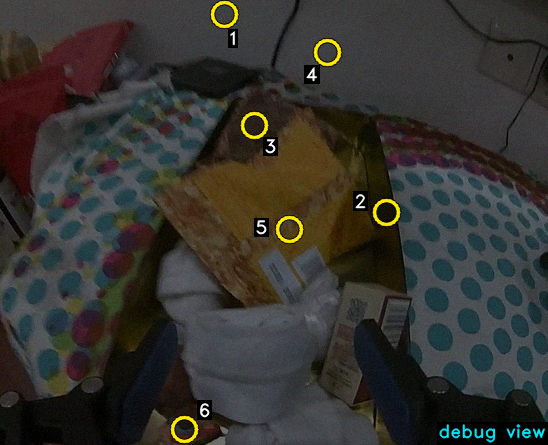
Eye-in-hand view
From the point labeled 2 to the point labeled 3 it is 130 mm.
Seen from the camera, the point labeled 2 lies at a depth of 229 mm.
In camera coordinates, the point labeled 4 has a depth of 424 mm.
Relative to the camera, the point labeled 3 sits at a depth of 257 mm.
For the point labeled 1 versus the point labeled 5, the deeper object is the point labeled 1.
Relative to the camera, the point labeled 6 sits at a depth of 103 mm.
